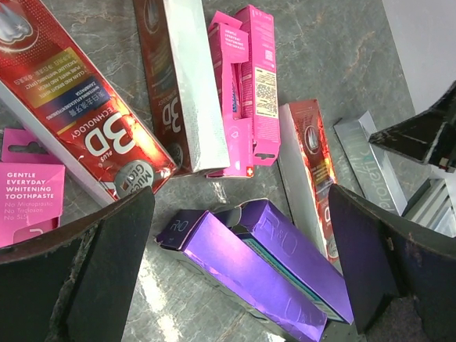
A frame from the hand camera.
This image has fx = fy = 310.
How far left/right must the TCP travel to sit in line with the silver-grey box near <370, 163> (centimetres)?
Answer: 19.2 centimetres to the right
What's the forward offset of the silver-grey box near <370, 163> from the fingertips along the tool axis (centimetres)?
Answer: About 20.2 centimetres
